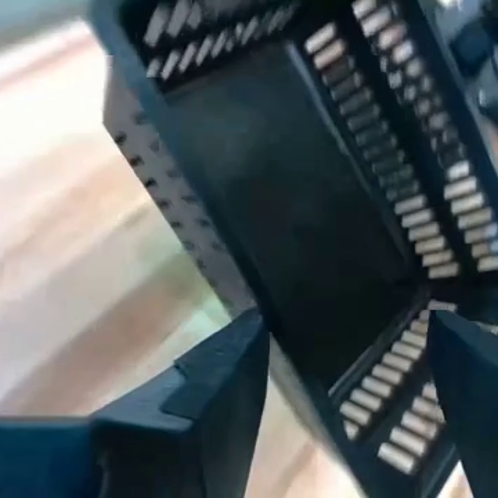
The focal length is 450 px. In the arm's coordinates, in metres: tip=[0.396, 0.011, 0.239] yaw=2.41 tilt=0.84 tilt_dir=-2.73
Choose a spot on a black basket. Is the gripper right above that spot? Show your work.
Black basket: pixel (300, 96)
Going straight down, the gripper lands at: (185, 401)
Offset right in the image ≈ 0.005 m
Offset up in the image ≈ 0.117 m
Image right, in the arm's axes = (cos(yaw), sin(yaw)) = (cos(2.41), sin(2.41)) = (-0.744, 0.668)
Image up, in the arm's axes = (-sin(yaw), cos(yaw)) = (-0.668, -0.744)
Move = offset right × image right + offset up × image up = 0.005 × (-0.744, 0.668) + 0.117 × (-0.668, -0.744) = (-0.082, -0.084) m
Target = tip + move = (0.396, 0.011) + (-0.082, -0.084) = (0.314, -0.073) m
Length of the move = √((-0.082)² + (-0.084)²) = 0.117 m
Lined up (within 0.02 m)? 0.117 ≥ 0.02, so no
